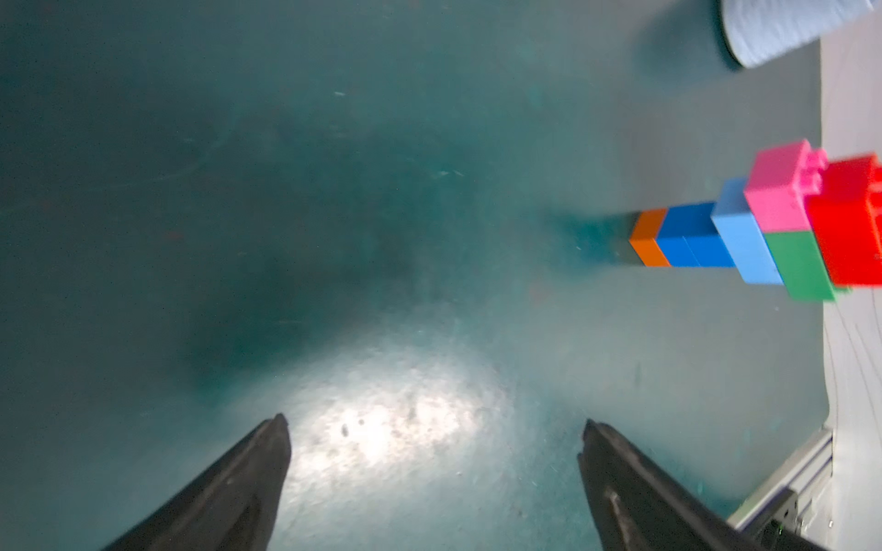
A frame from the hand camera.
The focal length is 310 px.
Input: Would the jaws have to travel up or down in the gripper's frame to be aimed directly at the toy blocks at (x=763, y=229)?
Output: Go up.
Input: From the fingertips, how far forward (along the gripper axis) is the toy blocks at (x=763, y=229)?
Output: That'd be 10.0 centimetres.
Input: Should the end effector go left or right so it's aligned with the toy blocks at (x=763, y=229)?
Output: Right, judging by the image.
